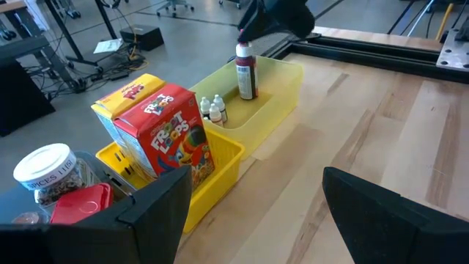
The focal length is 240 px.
If the white-capped spice jar at [47, 172] and the dark red bottle at [246, 70] were accidentally swapped, on which side of the dark red bottle at [246, 70] would the white-capped spice jar at [47, 172] then be, right or left?
right
On the horizontal interval spanning the centers of the dark red bottle at [246, 70] and the white-capped spice jar at [47, 172], which end, right or left, is the white-capped spice jar at [47, 172] at?
left
After mirroring the image top-to-bottom, which would appear higher, the white-capped spice jar at [47, 172] or the dark red bottle at [246, 70]?
the white-capped spice jar
